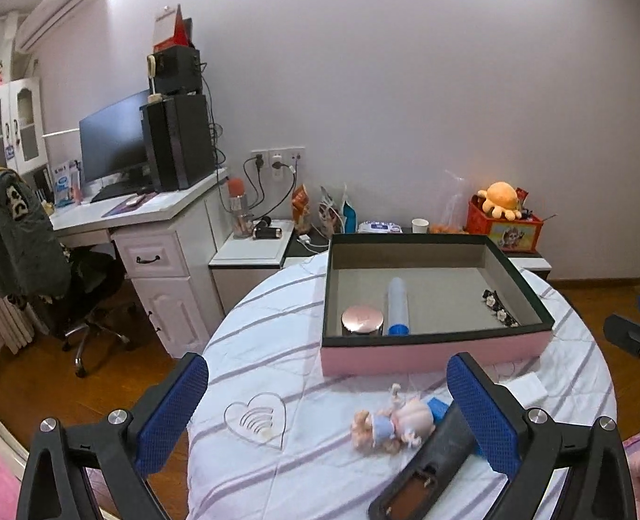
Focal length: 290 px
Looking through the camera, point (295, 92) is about 43 inches away.
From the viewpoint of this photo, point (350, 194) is 51 inches away.
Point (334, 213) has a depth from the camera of 48 inches.
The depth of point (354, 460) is 8 inches.
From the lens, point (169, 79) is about 33 inches away.
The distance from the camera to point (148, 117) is 33 inches.
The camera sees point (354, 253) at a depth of 19 inches.
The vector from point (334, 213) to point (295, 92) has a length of 22 inches.
